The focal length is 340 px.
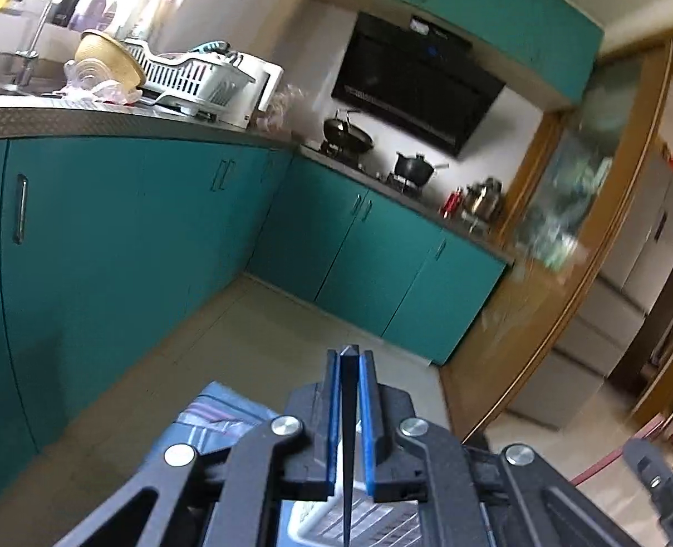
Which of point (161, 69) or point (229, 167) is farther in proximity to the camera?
point (229, 167)

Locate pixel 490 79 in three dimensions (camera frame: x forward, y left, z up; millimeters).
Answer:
(1497, -821, 1046)

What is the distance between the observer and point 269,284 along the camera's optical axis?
1.895 m

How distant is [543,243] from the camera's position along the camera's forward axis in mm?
1476

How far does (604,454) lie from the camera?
1.744 m

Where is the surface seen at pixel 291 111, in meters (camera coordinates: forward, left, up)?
(1.551, 0.227, 0.798)

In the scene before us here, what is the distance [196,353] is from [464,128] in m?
1.846

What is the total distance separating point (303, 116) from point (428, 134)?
0.797 m

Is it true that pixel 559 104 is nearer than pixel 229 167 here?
No

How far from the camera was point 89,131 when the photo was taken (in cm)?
39.0

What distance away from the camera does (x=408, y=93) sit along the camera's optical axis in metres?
1.771

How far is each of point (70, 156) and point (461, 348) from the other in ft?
6.333

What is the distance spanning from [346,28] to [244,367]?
6.799 ft

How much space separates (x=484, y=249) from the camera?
5.520 feet

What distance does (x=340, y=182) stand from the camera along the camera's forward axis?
5.487 ft

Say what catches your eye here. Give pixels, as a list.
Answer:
- dark chopstick (347, 454)

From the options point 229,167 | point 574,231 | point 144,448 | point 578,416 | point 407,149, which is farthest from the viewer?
point 578,416

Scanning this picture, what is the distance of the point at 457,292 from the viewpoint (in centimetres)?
177.3
